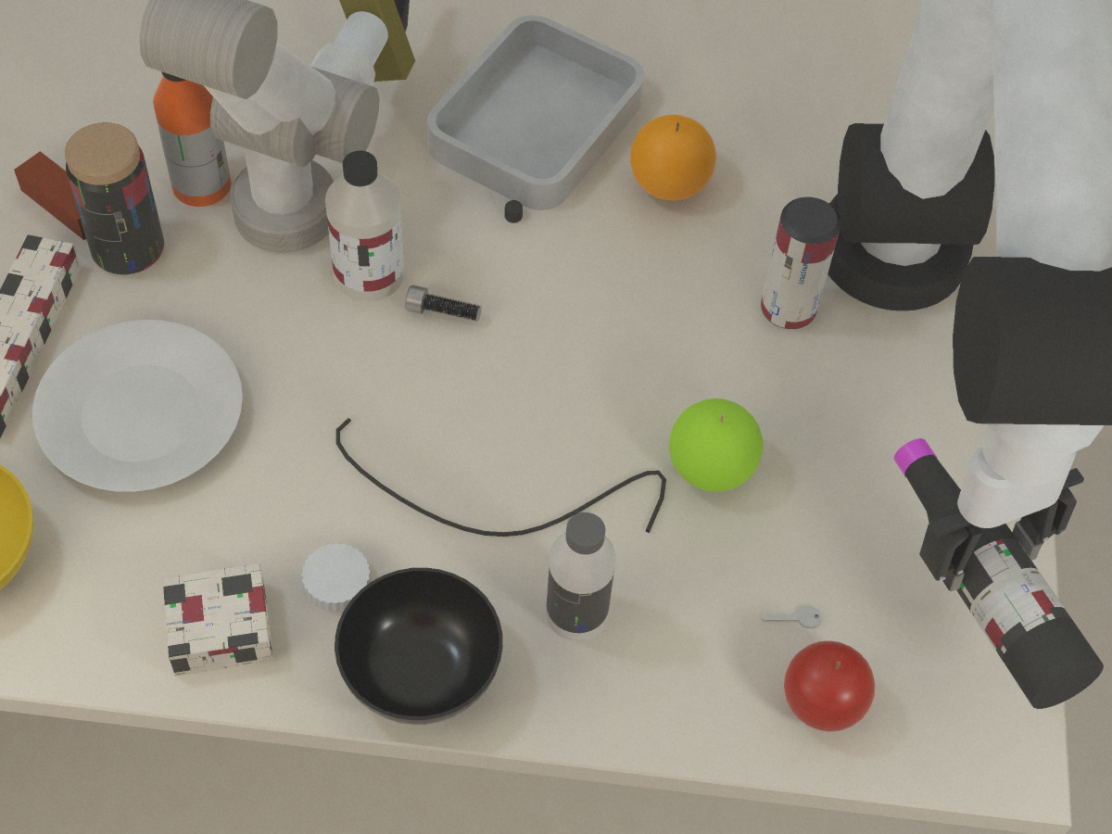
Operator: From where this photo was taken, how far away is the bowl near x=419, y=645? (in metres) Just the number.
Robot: 1.40
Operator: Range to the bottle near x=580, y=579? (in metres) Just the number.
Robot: 1.33
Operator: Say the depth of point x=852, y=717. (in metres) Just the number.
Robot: 1.34
